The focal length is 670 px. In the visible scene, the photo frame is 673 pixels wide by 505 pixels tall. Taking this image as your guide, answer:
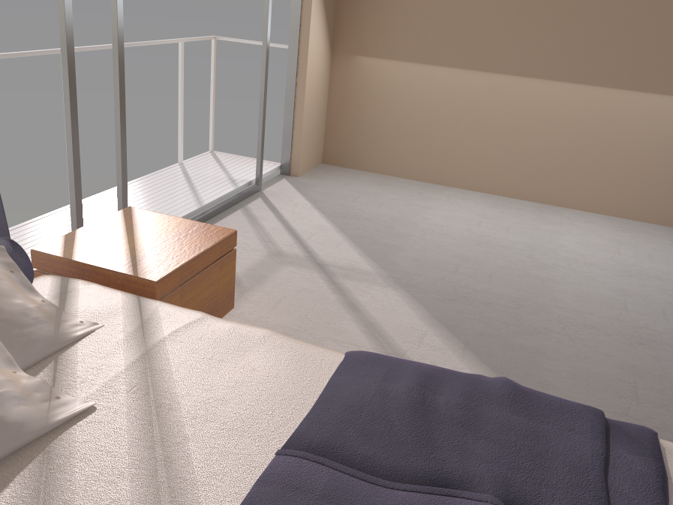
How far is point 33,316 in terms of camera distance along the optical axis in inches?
74.2

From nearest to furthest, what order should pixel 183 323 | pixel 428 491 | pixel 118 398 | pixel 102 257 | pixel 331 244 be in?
pixel 428 491, pixel 118 398, pixel 183 323, pixel 102 257, pixel 331 244

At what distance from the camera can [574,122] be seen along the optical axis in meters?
5.48

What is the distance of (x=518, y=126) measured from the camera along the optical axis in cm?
563

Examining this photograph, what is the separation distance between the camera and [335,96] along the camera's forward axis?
6.07 metres

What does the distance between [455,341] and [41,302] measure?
79.5 inches

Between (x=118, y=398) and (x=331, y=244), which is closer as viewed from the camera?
(x=118, y=398)

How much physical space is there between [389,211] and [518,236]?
3.22 ft

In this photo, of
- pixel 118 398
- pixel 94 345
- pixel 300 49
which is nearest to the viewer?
pixel 118 398

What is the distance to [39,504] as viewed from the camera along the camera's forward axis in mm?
1352

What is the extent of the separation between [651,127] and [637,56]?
0.57 m

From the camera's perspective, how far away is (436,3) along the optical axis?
18.1 feet

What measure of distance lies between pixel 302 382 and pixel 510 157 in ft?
14.3

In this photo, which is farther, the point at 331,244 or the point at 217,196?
the point at 217,196

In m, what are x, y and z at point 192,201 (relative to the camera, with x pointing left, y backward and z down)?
(1.03, -4.72, -0.36)

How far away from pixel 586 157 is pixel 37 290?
4.61 meters

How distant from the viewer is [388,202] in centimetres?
539

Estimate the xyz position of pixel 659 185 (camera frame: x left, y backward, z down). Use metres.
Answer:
(-2.60, -5.42, -0.54)

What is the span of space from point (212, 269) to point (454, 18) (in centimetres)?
372

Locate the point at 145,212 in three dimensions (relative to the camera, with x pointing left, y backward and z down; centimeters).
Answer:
(87, -301, -18)

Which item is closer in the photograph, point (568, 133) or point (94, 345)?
point (94, 345)

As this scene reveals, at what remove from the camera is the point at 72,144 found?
3.14m

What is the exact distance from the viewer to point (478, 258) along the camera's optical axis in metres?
4.43
